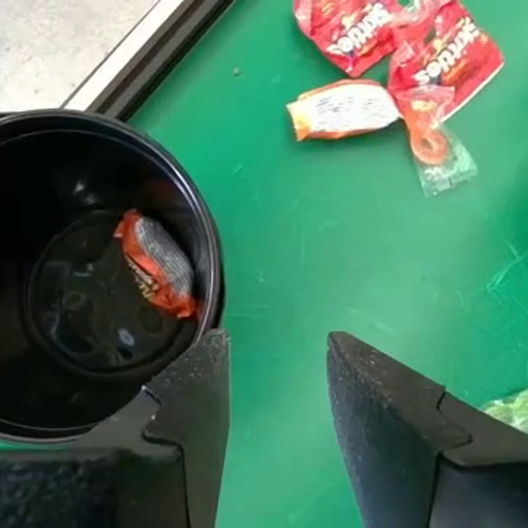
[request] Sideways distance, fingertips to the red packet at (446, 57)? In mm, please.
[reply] right by 133mm
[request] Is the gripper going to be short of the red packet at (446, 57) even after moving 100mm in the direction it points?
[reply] yes
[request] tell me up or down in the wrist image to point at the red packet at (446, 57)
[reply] up
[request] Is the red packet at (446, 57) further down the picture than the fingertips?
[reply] no
